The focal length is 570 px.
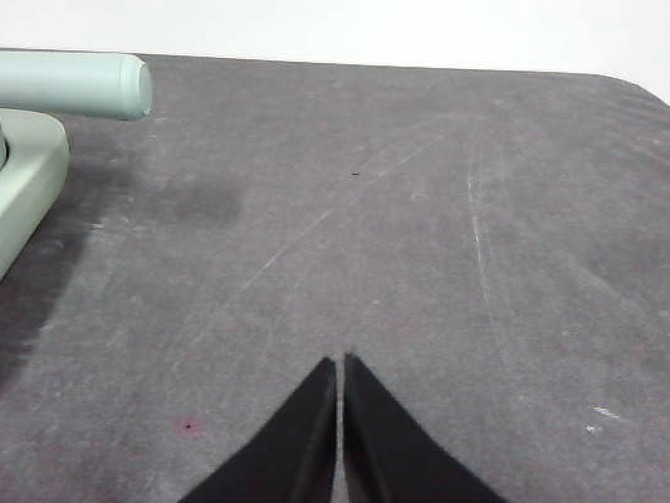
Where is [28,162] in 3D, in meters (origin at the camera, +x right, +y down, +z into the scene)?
(-0.171, -0.050, 0.318)

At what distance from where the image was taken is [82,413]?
0.825 feet

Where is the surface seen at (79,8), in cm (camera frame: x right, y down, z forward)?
(-28.8, -27.5, 63.9)

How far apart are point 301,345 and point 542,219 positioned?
0.726 feet

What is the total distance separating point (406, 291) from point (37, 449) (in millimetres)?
202

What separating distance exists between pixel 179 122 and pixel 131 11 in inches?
8.88

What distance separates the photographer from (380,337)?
30.3 centimetres

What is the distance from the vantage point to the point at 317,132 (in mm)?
518

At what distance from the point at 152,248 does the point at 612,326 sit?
277 mm

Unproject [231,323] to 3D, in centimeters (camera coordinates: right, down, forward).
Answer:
(-5.5, 3.9, 30.4)

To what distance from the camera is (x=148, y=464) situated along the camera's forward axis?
9.20 inches

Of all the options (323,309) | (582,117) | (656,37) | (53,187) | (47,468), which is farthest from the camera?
(656,37)

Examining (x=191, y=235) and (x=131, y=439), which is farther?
(x=191, y=235)

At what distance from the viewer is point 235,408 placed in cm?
25.9

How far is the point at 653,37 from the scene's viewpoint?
688 mm

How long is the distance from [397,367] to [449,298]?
6.7 centimetres

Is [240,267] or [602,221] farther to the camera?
[602,221]

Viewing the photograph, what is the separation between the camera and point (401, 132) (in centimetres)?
53.2

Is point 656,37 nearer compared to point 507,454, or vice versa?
point 507,454

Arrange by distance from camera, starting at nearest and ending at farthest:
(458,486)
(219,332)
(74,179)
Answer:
(458,486) → (219,332) → (74,179)

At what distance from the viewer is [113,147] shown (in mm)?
461

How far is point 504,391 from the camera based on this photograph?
279 millimetres

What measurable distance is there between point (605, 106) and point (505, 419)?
491 mm
